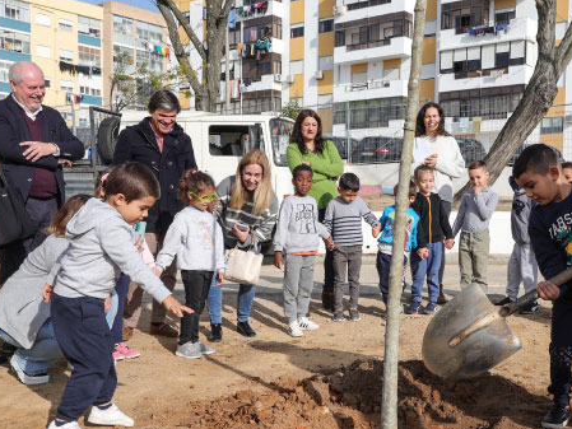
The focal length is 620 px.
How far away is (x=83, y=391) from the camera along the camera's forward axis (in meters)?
3.30

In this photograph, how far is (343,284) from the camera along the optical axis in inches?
248

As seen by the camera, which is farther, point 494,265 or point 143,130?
point 494,265

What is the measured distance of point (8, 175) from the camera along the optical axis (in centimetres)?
477

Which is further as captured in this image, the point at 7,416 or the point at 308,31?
the point at 308,31

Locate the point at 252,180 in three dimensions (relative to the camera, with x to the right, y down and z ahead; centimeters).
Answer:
(-29, -31, 568)

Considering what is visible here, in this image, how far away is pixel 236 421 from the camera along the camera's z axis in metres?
3.40

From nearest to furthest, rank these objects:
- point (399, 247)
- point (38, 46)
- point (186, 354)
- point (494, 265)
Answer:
point (399, 247) → point (186, 354) → point (494, 265) → point (38, 46)

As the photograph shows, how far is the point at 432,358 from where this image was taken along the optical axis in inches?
120

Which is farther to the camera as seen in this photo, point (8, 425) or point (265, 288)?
point (265, 288)

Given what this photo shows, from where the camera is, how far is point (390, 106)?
51.2ft

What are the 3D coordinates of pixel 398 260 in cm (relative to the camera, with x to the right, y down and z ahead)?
(52, 21, 279)

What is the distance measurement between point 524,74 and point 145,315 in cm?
3314

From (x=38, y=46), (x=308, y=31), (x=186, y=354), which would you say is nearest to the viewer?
(x=186, y=354)

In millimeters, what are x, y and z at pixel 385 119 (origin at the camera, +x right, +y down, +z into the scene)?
(2563, -2460, 15649)

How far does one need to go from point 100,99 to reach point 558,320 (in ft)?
207

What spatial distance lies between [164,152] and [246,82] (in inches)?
1802

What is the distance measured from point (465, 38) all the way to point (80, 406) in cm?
3800

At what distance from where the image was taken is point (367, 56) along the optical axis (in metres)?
42.4

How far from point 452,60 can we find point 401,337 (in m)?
35.7

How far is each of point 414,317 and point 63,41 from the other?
60.1 m

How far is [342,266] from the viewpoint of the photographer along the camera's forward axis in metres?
6.18

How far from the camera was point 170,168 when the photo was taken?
5494 mm
